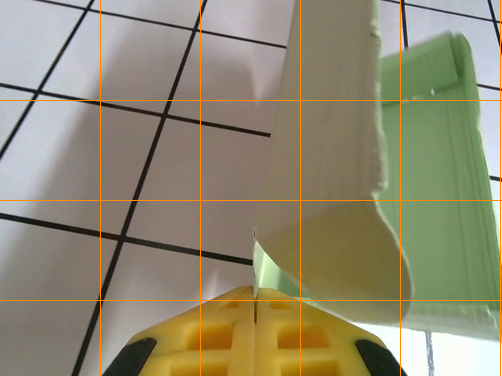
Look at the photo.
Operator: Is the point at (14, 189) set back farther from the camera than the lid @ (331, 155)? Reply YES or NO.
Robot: YES
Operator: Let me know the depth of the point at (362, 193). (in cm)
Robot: About 5.1 centimetres
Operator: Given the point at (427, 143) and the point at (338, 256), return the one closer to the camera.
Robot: The point at (338, 256)
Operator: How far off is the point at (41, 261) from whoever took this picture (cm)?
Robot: About 19.1 centimetres
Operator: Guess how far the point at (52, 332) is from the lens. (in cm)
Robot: About 17.6 centimetres
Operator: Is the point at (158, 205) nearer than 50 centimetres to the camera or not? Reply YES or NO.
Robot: YES
